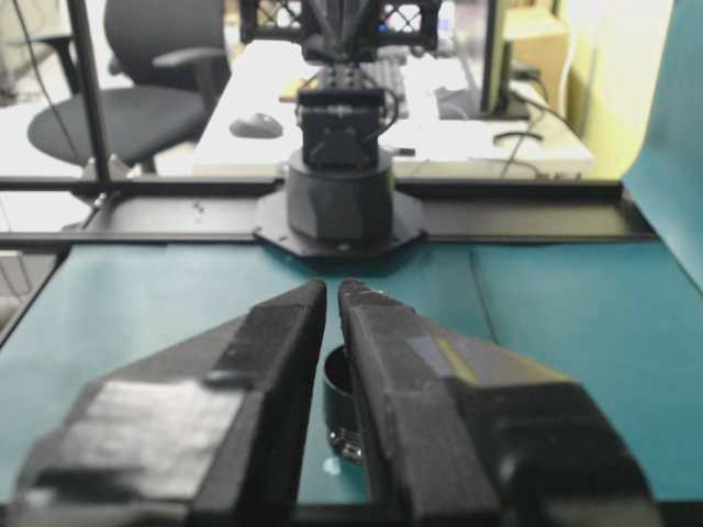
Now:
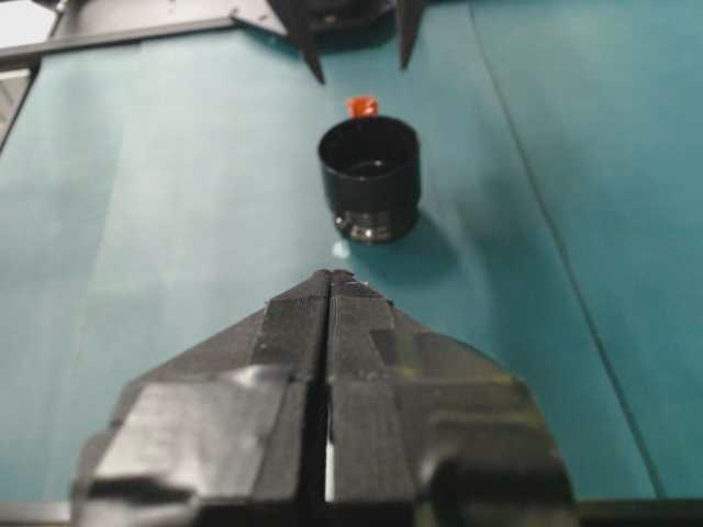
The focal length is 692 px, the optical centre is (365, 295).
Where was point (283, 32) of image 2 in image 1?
[300, 253]
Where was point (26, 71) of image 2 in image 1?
[54, 257]
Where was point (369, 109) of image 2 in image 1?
hidden
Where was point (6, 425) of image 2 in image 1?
out of view
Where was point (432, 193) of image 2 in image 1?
hidden
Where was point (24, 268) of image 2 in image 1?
[14, 442]
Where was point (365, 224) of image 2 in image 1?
[358, 442]
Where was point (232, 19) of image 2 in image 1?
[254, 235]
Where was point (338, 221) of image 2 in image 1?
[332, 436]
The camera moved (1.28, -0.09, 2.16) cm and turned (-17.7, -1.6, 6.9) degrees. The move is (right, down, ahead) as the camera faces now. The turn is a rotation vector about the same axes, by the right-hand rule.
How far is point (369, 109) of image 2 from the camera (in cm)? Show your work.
Same point in image 1: hidden, so can't triangulate
Estimated depth ≈ 57.4 cm
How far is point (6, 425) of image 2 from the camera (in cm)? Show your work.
Same point in image 1: out of view, so can't triangulate
Estimated depth ≈ 42.1 cm
